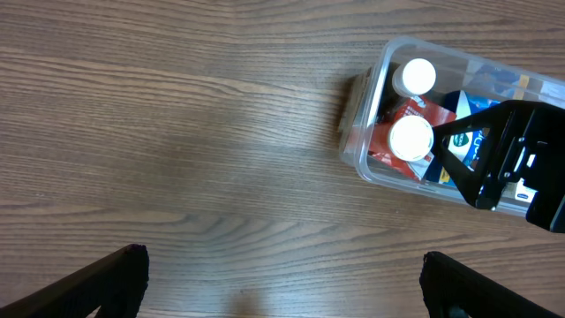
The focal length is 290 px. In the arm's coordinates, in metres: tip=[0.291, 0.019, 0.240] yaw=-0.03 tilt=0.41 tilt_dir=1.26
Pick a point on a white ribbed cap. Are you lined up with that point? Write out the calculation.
White ribbed cap: pixel (410, 133)
Going straight down, the gripper lands at: (257, 175)
Error right in the picture ≈ 0.109 m
Error up in the picture ≈ 0.047 m
Picture right, in the arm's axes = (cos(yaw), sin(yaw)) = (cos(-0.03), sin(-0.03)) = (1.000, -0.030)
Picture up, in the arm's axes = (-sin(yaw), cos(yaw)) = (0.030, 1.000)
Move = error right × picture right + error up × picture up = 0.109 × (1.000, -0.030) + 0.047 × (0.030, 1.000) = (0.110, 0.044) m
New position = tip + move = (0.291, 0.019) + (0.110, 0.044) = (0.401, 0.063) m
Distance to move = √(0.110² + 0.044²) = 0.118 m
Lined up (within 0.02 m)? 0.118 ≥ 0.02, so no
